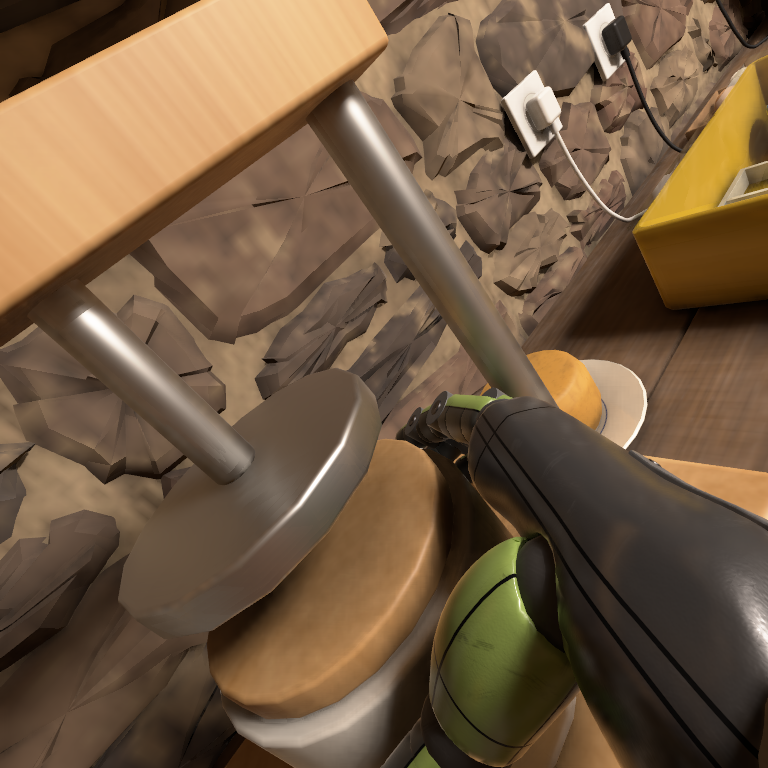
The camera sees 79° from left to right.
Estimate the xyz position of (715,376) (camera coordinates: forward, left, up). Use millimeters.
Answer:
(394, -279, 6)

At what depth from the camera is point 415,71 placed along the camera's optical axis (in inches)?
20.71

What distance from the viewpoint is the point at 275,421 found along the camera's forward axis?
0.168 metres

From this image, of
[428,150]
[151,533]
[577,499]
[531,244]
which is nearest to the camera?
[577,499]

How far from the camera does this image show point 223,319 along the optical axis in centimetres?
41.3

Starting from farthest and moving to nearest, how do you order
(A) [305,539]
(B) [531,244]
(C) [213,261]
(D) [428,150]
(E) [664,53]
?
1. (E) [664,53]
2. (B) [531,244]
3. (D) [428,150]
4. (C) [213,261]
5. (A) [305,539]

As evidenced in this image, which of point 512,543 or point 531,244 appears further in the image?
point 531,244

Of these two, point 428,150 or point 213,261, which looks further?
point 428,150

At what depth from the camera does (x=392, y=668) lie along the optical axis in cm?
12.6

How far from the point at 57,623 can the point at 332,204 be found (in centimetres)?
42.8

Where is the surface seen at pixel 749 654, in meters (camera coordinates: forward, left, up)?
(0.058, -0.045, -0.033)

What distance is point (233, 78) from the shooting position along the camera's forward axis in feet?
0.430

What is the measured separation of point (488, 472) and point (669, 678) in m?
0.061

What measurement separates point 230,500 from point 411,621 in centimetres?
6.2

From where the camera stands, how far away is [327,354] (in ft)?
1.538

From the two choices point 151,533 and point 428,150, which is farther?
point 428,150

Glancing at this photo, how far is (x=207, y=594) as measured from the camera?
4.39 inches

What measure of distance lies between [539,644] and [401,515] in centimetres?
7.1

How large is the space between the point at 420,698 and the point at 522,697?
0.049 meters

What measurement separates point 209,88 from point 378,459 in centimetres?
13.4

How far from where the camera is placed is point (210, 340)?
420 mm

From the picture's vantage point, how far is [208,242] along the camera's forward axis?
40.5 centimetres

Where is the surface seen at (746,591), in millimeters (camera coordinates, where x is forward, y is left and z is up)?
(62, -48, -28)
